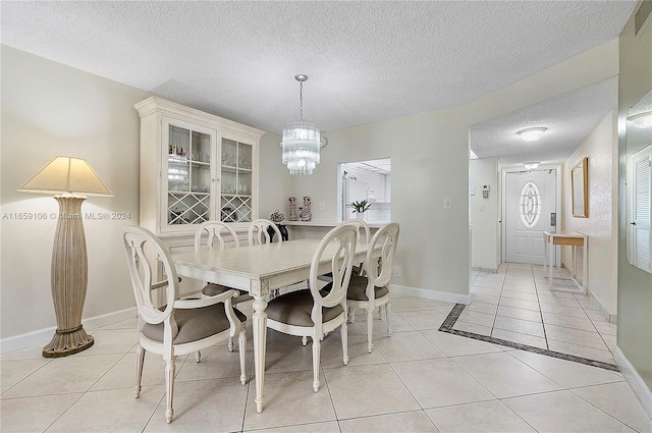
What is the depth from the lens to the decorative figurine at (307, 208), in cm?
453.9
